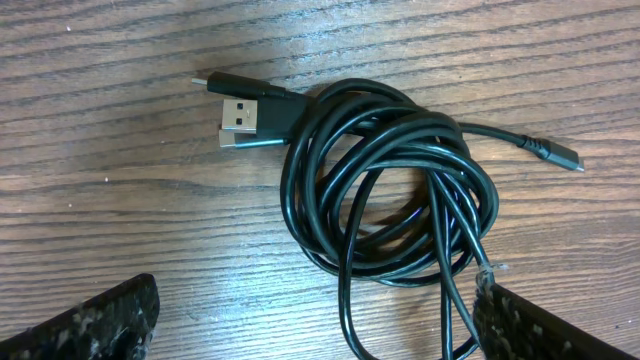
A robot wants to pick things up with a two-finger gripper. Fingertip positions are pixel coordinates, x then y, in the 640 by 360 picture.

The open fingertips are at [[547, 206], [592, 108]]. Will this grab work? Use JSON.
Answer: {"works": true}

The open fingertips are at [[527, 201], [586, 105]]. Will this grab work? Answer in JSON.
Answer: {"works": true}

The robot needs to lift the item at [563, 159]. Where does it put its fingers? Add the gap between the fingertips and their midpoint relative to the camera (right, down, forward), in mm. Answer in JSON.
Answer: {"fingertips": [[528, 178], [558, 120]], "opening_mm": 33, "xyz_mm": [118, -16, 171]}

